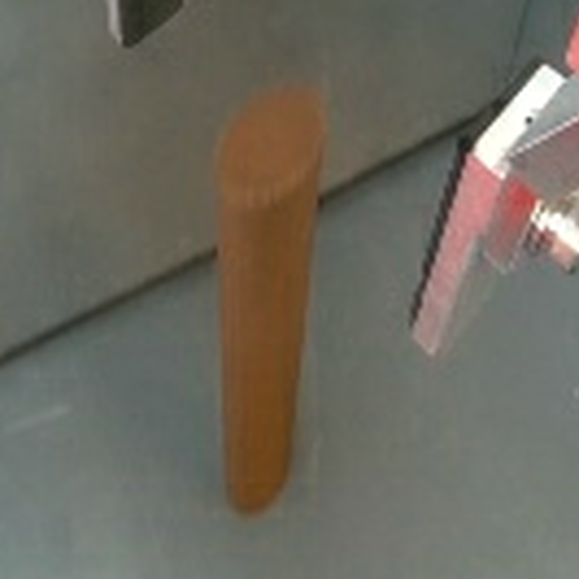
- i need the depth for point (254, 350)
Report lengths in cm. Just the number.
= 20.5
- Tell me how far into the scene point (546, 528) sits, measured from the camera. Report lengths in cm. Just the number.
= 29.0
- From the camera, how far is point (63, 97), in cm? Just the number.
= 29.7
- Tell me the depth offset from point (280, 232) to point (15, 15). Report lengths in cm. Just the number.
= 11.1
